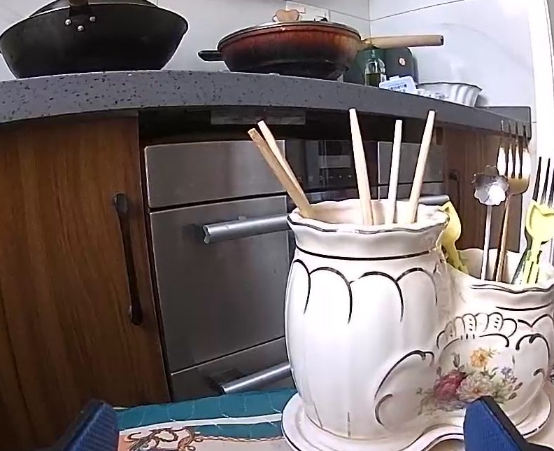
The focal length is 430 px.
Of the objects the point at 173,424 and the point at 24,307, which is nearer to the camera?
the point at 173,424

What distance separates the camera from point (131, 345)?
479 mm

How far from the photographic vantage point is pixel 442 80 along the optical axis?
123.5cm

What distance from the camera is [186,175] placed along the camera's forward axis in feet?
1.657

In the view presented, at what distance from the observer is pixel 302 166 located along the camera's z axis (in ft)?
1.993

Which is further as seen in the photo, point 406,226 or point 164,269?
point 164,269

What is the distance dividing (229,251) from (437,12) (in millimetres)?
1125

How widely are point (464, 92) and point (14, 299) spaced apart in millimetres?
1098

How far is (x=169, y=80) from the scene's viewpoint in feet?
1.475

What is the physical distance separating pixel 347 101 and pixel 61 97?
390 millimetres

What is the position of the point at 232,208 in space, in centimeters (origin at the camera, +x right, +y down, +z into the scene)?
(-5.6, -2.2, 54.6)

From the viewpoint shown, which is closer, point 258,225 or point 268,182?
point 258,225

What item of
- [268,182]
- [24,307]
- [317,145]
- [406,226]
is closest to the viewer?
[406,226]

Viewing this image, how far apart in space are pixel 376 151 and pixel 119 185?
1.375 feet

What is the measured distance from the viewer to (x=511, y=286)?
0.654ft

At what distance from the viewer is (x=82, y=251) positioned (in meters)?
0.437

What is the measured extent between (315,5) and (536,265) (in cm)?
128.3

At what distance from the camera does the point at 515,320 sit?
0.200 m

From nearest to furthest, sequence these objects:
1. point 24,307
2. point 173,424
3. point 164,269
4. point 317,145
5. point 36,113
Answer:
point 173,424, point 36,113, point 24,307, point 164,269, point 317,145

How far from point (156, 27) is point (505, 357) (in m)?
0.691

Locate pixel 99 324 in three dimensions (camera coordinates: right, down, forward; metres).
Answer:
(-0.204, 0.108, 0.454)

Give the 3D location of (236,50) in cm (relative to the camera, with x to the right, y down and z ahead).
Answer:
(-8.8, -37.8, 87.0)

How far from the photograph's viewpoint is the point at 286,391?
1.034 feet
